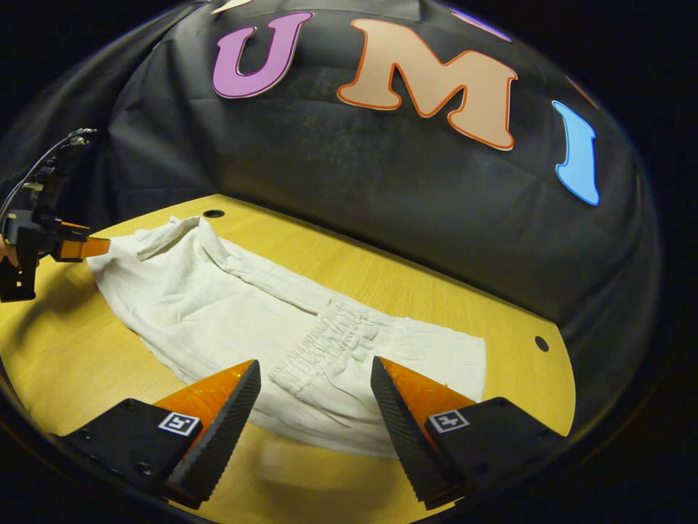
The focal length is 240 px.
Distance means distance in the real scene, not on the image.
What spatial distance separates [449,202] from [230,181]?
0.54 meters

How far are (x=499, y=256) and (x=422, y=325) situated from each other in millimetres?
304

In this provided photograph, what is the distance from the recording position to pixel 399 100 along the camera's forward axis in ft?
1.10

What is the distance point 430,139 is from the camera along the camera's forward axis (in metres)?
0.37

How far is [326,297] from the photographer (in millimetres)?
343

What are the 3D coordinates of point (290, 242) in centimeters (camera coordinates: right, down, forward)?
(-12.5, -4.8, 48.6)

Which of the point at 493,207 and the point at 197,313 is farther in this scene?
the point at 493,207

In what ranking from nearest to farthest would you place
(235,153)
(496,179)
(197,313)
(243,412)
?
(243,412) < (197,313) < (496,179) < (235,153)

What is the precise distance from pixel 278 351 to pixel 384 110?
48.6 cm

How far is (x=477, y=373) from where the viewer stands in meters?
0.24

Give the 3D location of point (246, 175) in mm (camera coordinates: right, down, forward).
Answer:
(-249, -251, 503)

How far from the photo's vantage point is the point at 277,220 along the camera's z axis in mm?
575

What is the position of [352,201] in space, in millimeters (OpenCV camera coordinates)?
(10, -148, 493)

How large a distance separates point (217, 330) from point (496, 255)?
54.7 cm

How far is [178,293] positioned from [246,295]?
0.10 meters

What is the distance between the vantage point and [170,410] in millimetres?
54

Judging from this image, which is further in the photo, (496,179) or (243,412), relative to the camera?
(496,179)

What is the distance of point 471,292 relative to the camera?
495 mm

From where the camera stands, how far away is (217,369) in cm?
19.0

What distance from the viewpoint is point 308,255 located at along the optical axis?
18.18 inches

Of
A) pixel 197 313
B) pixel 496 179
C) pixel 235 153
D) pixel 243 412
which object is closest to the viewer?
pixel 243 412

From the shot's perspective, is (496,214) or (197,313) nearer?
(197,313)

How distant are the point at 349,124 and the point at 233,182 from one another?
13.55 inches
